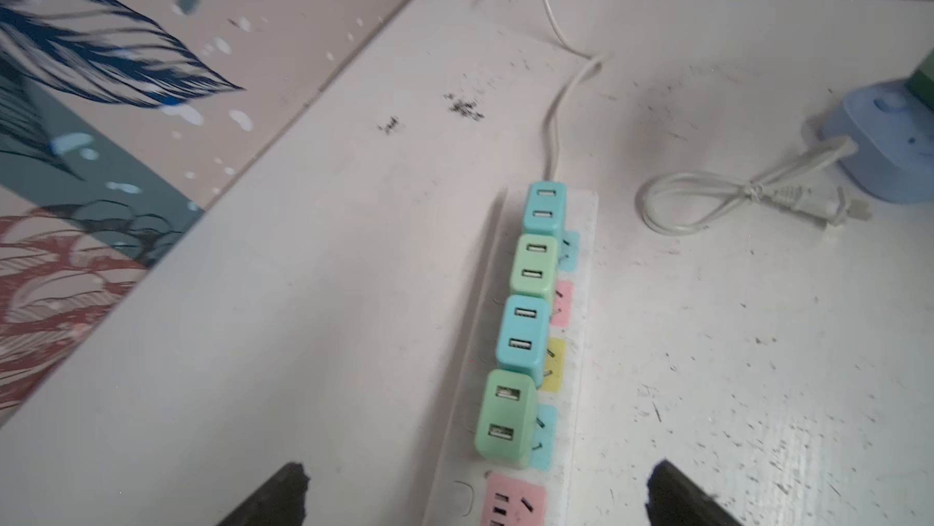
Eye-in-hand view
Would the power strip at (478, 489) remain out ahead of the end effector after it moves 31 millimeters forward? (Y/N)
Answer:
Y
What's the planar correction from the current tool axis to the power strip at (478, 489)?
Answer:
right 4 millimeters; down 106 millimeters
